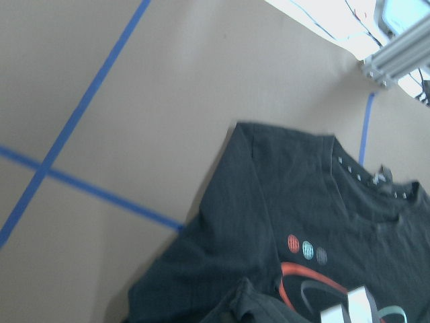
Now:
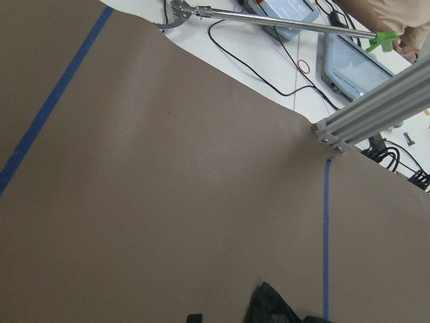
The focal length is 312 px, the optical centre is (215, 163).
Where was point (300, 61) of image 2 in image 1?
[357, 8]
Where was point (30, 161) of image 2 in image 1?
[120, 65]
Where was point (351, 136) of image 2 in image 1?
[394, 70]
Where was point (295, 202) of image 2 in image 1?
[333, 125]
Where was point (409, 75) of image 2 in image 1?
out of view
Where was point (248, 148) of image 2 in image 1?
[294, 74]
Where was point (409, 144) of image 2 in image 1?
out of view
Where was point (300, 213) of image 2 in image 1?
[337, 135]
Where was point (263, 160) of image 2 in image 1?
[306, 86]
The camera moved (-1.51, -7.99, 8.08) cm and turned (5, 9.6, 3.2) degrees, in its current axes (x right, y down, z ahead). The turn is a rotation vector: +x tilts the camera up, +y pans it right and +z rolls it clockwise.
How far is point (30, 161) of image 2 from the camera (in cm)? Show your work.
Match in image 1: (120, 65)
Lens distortion: small
Without the rotation = (120, 65) rotated by (-5, -9.6, -3.2) degrees = (57, 96)
Disparity in y = 96 − 161 = -65 px
Pixels from centre = 96 − 163 = -67 px
Depth = (focal length × move down − pixels from centre × move ahead) / disparity = (312 × (-7.99) − (-67) × 8.08) / (-65) = (-2492.88 − (-541.36)) / (-65) = -1951.52 / (-65) = 30.0 cm
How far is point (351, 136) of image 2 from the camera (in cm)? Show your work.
Match in image 1: (394, 70)
Lens distortion: small
Without the rotation = (394, 70) rotated by (-5, -9.6, -3.2) degrees = (323, 97)
Disparity in y = 97 − 136 = -39 px
Pixels from centre = 97 − 163 = -66 px
Depth = (focal length × move down − pixels from centre × move ahead) / disparity = (312 × (-7.99) − (-66) × 8.08) / (-39) = (-2492.88 − (-533.28)) / (-39) = -1959.6 / (-39) = 50.2 cm
